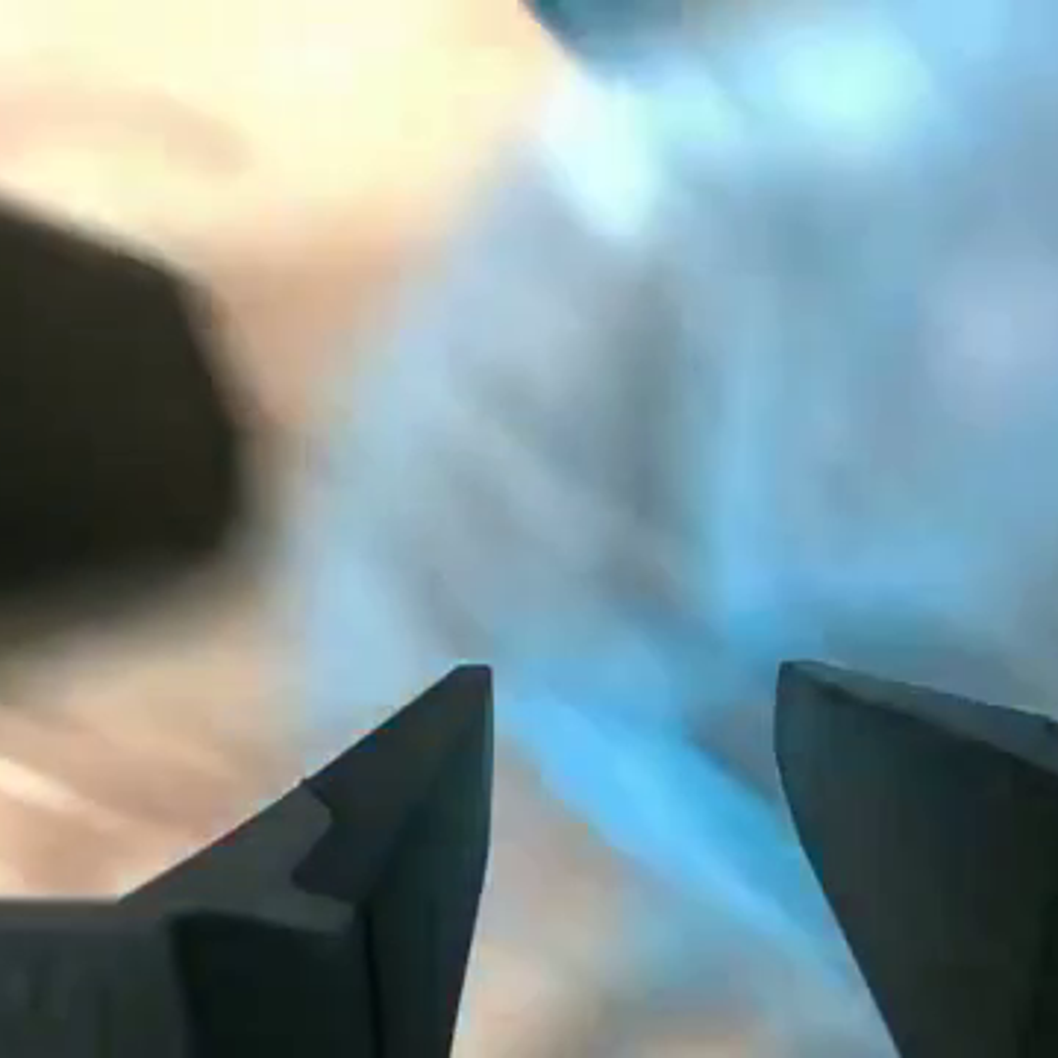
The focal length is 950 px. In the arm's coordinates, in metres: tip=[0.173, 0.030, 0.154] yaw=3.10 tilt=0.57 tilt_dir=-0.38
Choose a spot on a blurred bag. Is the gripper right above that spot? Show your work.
Blurred bag: at (983, 354)
Spot straight below the gripper: (918, 513)
Gap right in the picture ≈ 0.012 m
Gap up in the picture ≈ 0.043 m
Picture right, in the arm's axes = (cos(yaw), sin(yaw)) = (cos(3.10), sin(3.10)) = (-0.999, 0.042)
Picture up, in the arm's axes = (-sin(yaw), cos(yaw)) = (-0.042, -0.999)
Move = gap right * picture right + gap up * picture up = 0.012 * (-0.999, 0.042) + 0.043 * (-0.042, -0.999) = (-0.014, -0.042) m
Target = tip + move = (0.173, 0.030) + (-0.014, -0.042) = (0.159, -0.012) m
Distance to move = sqrt((-0.014)^2 + (-0.042)^2) = 0.044 m
Lined up (within 0.02 m)? 0.044 >= 0.02, so no
